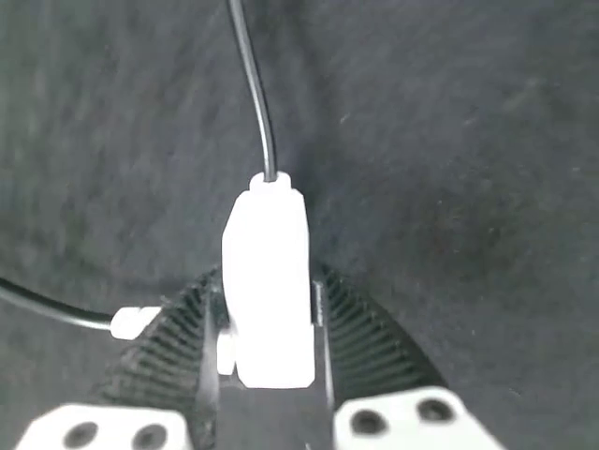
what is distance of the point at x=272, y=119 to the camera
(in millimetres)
About 119mm.
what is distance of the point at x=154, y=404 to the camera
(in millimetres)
About 80mm.
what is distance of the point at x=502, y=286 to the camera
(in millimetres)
About 139mm.
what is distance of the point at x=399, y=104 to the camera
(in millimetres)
About 118mm.
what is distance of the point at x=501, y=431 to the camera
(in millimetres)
About 164mm.
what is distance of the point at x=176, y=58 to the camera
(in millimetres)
About 113mm.
